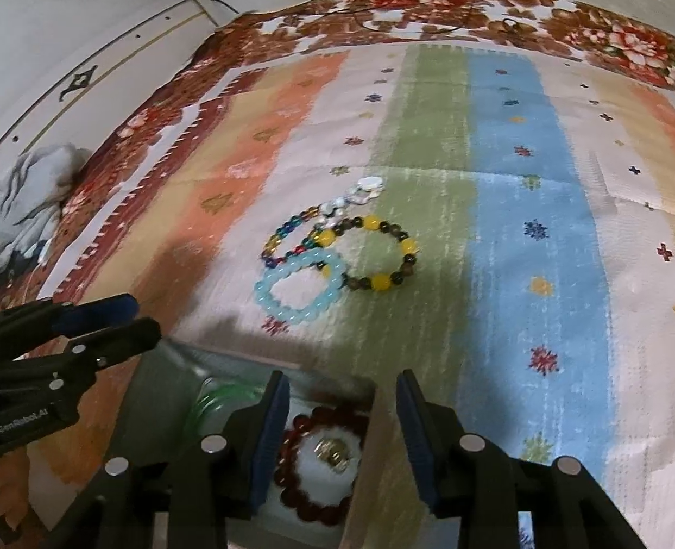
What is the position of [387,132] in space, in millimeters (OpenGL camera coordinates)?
(58, 168, -367)

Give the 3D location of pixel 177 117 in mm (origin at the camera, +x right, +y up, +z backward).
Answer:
(-331, 333, -585)

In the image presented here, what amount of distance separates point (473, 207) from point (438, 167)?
0.216 feet

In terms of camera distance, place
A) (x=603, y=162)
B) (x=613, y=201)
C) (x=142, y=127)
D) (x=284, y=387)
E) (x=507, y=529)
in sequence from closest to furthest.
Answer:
1. (x=507, y=529)
2. (x=284, y=387)
3. (x=613, y=201)
4. (x=603, y=162)
5. (x=142, y=127)

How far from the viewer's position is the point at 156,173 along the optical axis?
465 millimetres

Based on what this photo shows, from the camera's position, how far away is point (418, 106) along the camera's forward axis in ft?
1.283

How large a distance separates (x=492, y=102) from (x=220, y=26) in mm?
1093

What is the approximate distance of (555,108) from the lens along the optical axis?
33.9cm

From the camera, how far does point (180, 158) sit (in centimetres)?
46.7

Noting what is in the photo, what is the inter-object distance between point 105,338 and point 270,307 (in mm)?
138

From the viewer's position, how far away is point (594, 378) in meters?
0.164

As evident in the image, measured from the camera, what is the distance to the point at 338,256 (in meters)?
0.274

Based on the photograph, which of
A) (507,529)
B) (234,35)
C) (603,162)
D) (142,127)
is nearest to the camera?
(507,529)

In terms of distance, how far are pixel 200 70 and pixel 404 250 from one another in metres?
0.844

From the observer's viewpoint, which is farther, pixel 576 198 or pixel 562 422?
pixel 576 198

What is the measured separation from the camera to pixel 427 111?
381mm

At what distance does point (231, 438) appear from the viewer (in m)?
0.080

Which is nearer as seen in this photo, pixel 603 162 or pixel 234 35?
pixel 603 162

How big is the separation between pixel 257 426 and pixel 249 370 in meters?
0.096

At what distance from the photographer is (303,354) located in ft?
0.755

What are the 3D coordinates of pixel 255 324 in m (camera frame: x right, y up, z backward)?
(-0.064, -0.038, -0.252)

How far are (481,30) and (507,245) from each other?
0.651 meters
